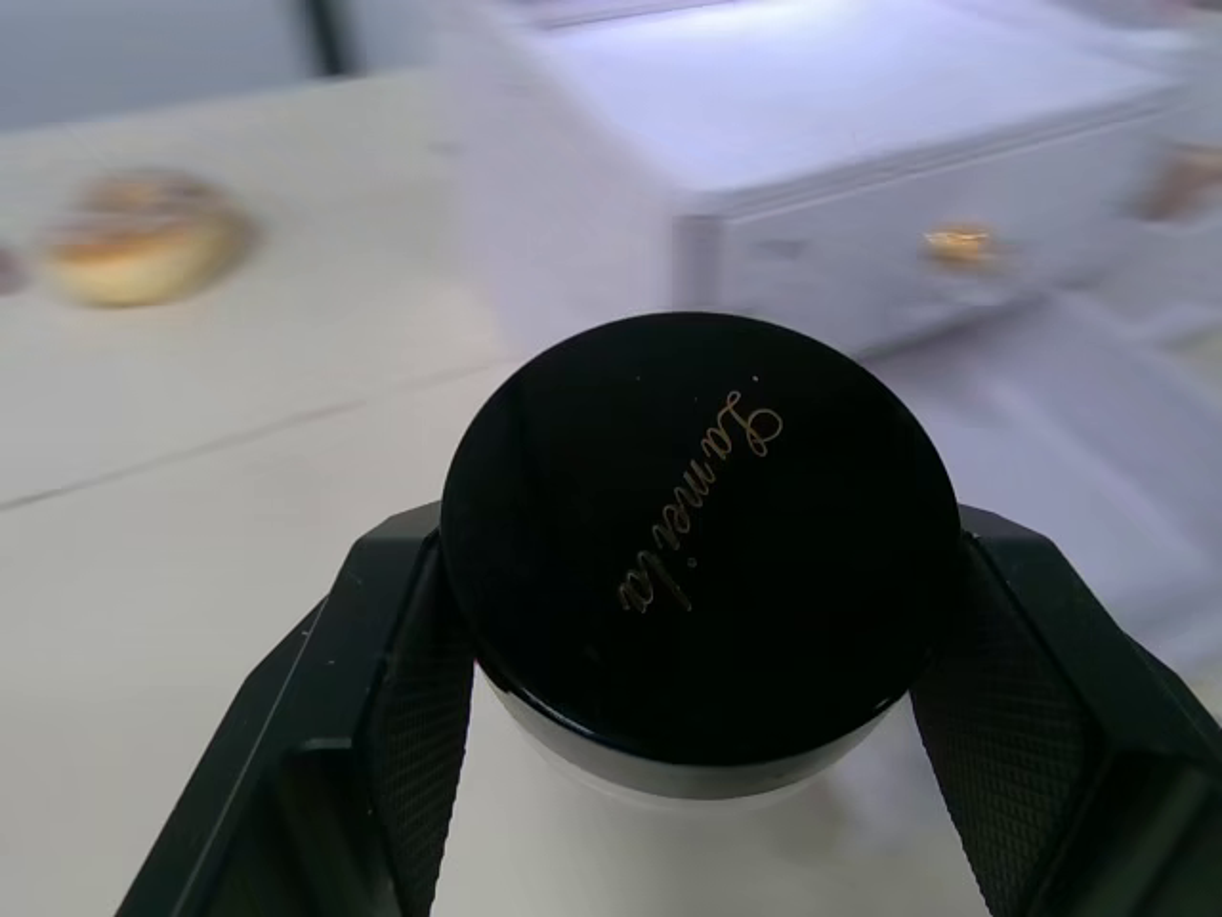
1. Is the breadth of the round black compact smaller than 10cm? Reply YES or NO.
YES
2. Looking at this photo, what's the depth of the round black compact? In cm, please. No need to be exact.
It's 7cm away.
